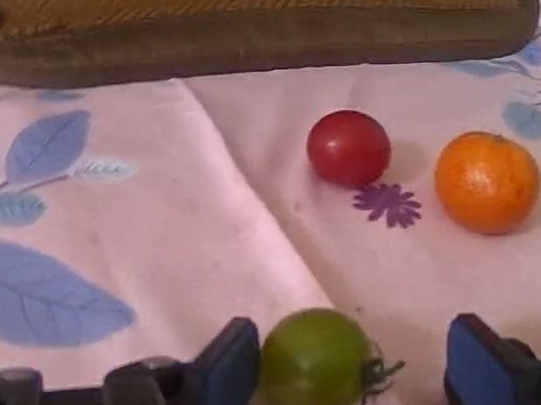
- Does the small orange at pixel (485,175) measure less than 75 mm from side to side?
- Yes
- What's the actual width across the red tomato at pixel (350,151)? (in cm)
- 3.0 cm
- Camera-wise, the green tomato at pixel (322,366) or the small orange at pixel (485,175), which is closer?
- The green tomato
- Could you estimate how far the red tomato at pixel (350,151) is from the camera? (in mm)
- 225 mm
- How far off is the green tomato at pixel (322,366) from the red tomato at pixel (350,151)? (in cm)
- 9.9 cm
